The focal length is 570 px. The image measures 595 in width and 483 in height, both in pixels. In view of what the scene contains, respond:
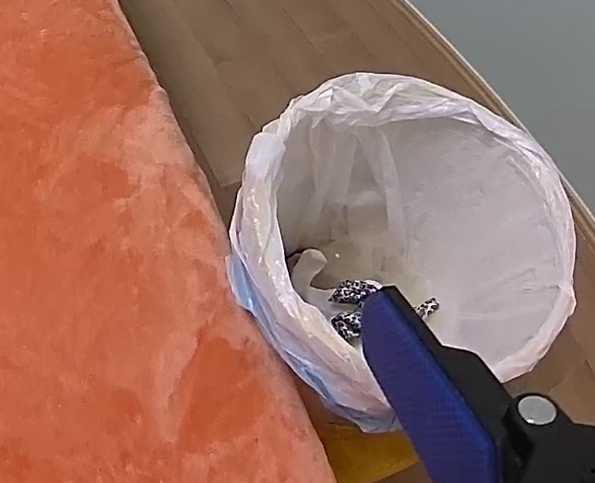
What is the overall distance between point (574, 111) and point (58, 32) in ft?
3.047

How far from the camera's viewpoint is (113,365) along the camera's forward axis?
0.319 metres

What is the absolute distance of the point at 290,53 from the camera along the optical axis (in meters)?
1.215

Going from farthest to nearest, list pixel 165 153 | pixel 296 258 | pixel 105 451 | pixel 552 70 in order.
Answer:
pixel 552 70
pixel 296 258
pixel 165 153
pixel 105 451

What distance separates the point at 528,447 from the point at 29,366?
0.300 m

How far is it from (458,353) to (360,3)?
1413 millimetres

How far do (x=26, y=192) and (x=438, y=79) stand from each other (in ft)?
3.564

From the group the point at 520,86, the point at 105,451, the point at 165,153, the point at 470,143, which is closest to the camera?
the point at 105,451

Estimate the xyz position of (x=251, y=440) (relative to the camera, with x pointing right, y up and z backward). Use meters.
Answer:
(-0.021, -0.115, -0.316)

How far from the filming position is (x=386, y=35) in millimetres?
1310

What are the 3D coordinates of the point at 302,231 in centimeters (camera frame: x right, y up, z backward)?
(0.4, 0.9, -53.3)

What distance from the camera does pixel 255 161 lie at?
0.371 m

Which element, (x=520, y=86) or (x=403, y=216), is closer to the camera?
(x=403, y=216)

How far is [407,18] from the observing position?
4.191 feet

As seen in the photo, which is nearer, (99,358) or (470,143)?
(99,358)

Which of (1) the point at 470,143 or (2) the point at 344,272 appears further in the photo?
(2) the point at 344,272

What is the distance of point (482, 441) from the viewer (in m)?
0.079

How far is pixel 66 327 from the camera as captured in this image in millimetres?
324

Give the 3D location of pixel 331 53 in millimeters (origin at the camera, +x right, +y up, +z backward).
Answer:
(88, 419, -1241)

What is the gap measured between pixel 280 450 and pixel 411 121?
27.6 cm

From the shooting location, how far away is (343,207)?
529 mm

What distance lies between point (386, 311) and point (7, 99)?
15.93 inches

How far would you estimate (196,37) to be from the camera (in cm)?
119.1
